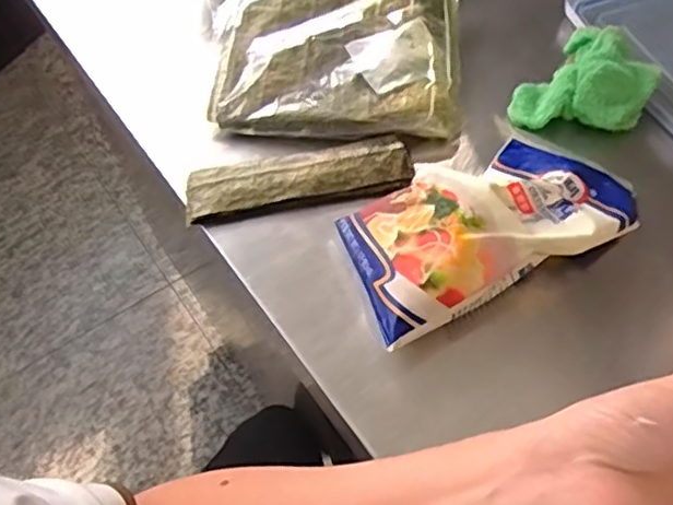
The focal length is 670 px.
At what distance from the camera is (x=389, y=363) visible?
489 millimetres

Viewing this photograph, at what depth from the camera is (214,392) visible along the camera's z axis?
1.40 m

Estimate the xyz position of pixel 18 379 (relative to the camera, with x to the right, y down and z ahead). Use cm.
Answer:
(-72.3, 28.9, 153.2)

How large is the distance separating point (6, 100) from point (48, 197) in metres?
0.59

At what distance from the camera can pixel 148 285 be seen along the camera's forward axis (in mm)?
1596

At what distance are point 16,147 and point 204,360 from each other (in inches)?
43.16

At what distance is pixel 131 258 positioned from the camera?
167.3 centimetres

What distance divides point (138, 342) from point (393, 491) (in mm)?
1312

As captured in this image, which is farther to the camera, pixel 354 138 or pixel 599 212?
pixel 354 138

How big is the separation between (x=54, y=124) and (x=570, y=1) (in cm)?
181.7

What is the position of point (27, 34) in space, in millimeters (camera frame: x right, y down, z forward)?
(-1146, -810, 2506)

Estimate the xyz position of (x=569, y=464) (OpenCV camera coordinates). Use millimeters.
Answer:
(90, 82, 256)

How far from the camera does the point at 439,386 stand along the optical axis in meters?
0.47

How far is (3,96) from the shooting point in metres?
2.23

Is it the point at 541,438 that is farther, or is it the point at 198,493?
the point at 198,493

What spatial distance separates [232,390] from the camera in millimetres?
1390

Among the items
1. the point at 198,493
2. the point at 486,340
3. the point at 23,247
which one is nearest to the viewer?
the point at 198,493

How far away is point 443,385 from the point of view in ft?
1.54

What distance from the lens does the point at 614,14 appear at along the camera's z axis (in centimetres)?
69.0

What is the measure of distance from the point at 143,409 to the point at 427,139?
3.392 ft

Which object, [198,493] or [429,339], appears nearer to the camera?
[198,493]

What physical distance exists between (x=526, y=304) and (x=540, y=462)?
25.1 centimetres

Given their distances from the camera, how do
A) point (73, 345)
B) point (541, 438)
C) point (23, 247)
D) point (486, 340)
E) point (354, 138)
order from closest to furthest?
point (541, 438) → point (486, 340) → point (354, 138) → point (73, 345) → point (23, 247)
